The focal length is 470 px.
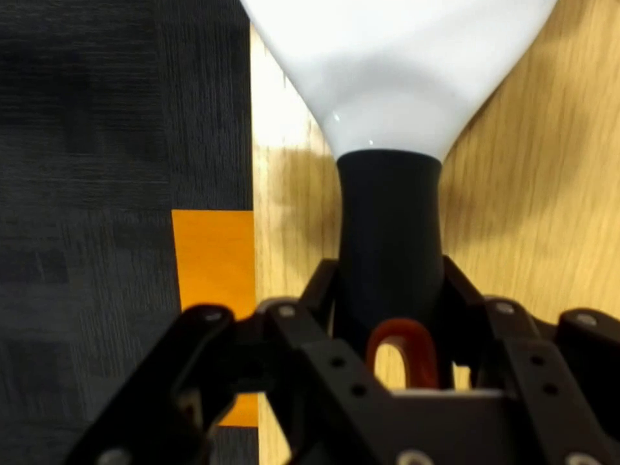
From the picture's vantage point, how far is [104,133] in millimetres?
1010

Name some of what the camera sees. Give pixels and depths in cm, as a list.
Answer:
- broom (393, 83): 16.7 cm
- table (587, 271): 28.9 cm

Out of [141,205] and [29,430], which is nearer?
[141,205]

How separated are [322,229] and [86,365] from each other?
3.858ft

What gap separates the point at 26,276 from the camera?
114.0 centimetres

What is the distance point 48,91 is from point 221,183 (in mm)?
409

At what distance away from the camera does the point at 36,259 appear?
3.687 ft

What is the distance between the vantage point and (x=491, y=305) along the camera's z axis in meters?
0.13

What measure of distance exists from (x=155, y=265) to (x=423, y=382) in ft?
3.50

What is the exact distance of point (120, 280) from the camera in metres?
1.14

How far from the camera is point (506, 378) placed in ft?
0.31

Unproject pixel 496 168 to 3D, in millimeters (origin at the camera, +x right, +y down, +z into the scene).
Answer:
(105, -36, 270)

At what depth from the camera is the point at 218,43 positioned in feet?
3.09

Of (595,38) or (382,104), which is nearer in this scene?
(382,104)

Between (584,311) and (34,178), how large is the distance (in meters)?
1.17

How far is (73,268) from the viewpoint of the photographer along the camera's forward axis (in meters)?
1.13

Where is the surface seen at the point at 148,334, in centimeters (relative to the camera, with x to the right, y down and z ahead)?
(-41.1, 26.0, 118.9)

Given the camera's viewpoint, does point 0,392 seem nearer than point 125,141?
No
